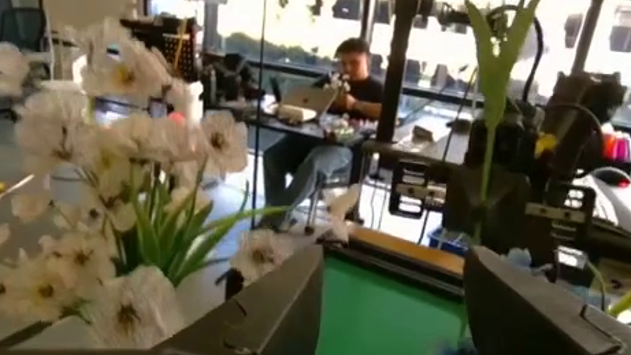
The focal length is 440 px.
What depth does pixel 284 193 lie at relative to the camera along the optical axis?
2741mm

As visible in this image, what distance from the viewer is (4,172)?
3.264 metres

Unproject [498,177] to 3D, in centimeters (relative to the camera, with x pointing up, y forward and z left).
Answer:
(0.0, 38.2, -16.4)

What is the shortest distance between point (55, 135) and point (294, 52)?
371.1 cm

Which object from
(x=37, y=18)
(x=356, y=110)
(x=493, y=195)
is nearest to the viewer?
(x=493, y=195)

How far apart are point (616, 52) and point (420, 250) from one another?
2746 millimetres

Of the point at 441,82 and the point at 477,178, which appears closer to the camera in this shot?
the point at 477,178

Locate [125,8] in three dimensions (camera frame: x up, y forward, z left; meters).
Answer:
(1.321, 3.648, 1.484)

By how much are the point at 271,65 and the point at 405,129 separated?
9.243 ft

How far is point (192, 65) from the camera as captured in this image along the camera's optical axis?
233.0 cm

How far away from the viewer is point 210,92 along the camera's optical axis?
2.417 meters

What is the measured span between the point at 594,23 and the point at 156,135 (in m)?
3.347

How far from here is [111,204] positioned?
235 millimetres

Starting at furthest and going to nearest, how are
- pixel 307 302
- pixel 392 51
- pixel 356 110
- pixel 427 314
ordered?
pixel 356 110 → pixel 392 51 → pixel 427 314 → pixel 307 302

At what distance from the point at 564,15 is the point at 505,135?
3067mm

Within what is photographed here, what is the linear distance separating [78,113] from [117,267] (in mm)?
78

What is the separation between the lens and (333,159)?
8.896 feet

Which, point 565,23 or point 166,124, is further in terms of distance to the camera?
point 565,23

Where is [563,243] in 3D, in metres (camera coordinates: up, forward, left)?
(-0.059, 0.376, -0.222)

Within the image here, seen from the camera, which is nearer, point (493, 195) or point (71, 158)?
point (71, 158)

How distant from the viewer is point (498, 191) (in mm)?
367

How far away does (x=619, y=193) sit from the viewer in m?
1.168

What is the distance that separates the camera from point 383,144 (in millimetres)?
1155
